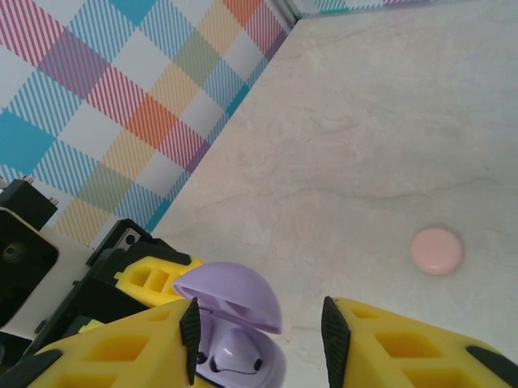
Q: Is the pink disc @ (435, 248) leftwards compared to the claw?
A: No
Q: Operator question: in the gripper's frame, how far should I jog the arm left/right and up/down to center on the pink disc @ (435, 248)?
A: Right 186 millimetres; down 123 millimetres
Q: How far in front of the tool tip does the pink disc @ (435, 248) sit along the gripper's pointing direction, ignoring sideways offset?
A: 204 millimetres
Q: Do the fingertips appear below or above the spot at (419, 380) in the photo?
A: Above
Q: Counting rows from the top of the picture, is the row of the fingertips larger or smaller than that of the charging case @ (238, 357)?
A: Smaller
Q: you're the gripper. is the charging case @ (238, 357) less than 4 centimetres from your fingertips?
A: Yes
